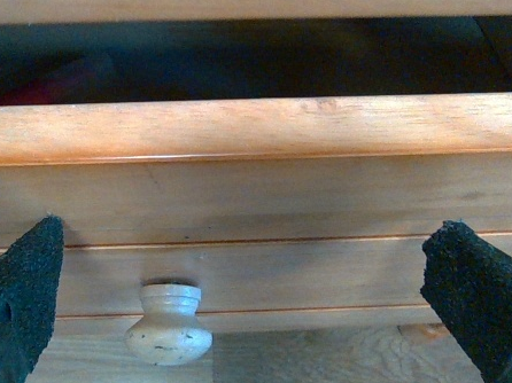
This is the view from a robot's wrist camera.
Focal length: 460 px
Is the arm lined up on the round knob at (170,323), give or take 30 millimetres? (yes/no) no
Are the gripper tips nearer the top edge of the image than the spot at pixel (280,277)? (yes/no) yes
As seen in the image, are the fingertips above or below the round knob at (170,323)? above
